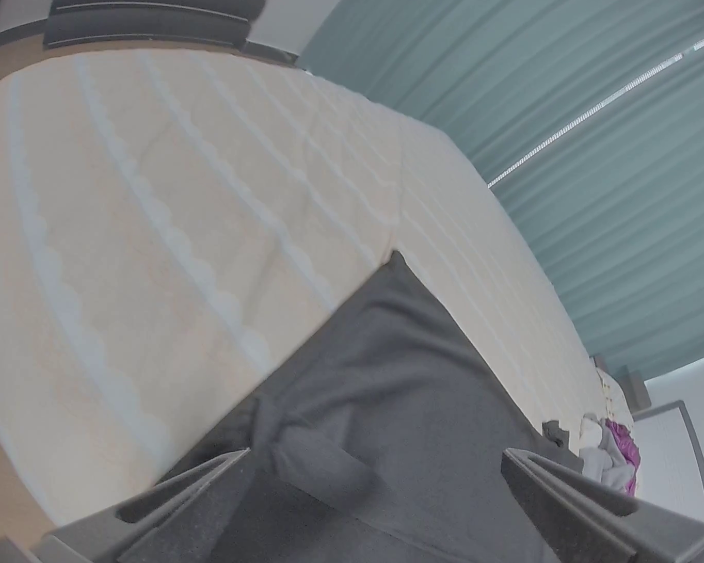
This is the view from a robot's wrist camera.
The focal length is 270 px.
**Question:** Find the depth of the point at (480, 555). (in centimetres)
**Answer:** Looks like 14.5 centimetres.

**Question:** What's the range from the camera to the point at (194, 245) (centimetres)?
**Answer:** Maybe 17.0 centimetres.

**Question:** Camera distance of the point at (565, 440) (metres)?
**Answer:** 0.342 metres.

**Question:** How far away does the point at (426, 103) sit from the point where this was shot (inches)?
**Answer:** The camera is 56.2 inches from the point at (426, 103).

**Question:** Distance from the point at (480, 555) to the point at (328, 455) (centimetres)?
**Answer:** I get 19.4 centimetres.

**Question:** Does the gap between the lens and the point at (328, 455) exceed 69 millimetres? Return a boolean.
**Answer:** True

